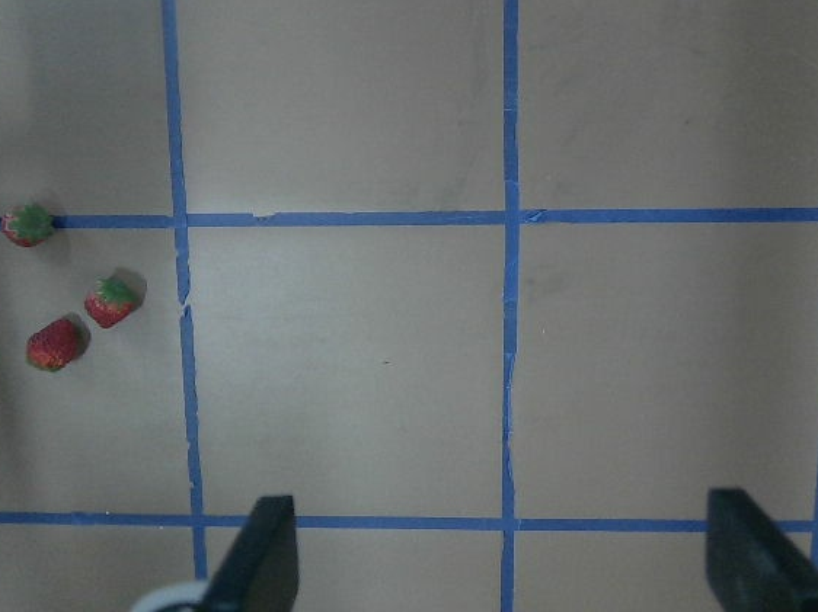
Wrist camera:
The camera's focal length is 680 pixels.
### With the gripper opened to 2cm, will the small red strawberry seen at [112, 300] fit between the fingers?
no

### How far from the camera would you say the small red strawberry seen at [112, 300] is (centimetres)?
About 48.1cm from the camera.

